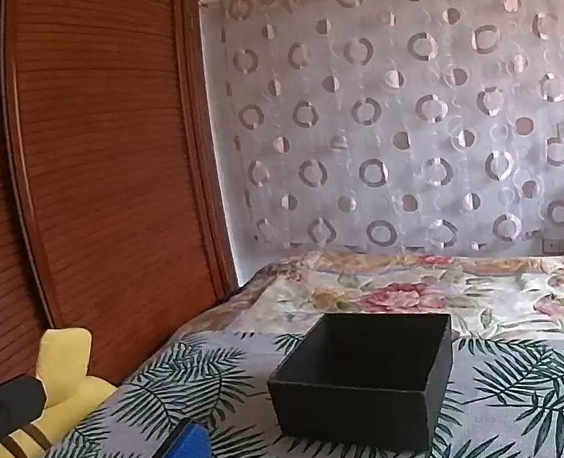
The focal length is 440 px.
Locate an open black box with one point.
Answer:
(364, 380)

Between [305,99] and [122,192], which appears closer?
[122,192]

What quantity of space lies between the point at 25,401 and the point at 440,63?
217.2 centimetres

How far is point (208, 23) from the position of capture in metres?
2.385

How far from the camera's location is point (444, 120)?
200.5 centimetres

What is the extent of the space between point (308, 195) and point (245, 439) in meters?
2.076

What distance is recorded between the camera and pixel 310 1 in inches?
83.95

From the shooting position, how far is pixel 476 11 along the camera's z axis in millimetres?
1805

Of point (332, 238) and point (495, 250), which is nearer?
point (495, 250)

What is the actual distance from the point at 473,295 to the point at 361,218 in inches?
45.21

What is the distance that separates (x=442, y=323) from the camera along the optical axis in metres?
0.372

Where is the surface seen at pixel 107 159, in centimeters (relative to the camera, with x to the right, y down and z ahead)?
(-48.8, -20.0, 113.8)

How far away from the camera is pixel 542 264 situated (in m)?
1.266

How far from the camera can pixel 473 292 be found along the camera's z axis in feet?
3.940

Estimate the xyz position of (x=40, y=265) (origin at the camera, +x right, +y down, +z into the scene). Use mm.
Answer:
(-568, 57, 907)

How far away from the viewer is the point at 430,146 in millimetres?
2062

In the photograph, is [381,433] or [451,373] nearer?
[381,433]

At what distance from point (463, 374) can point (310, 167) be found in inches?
79.84
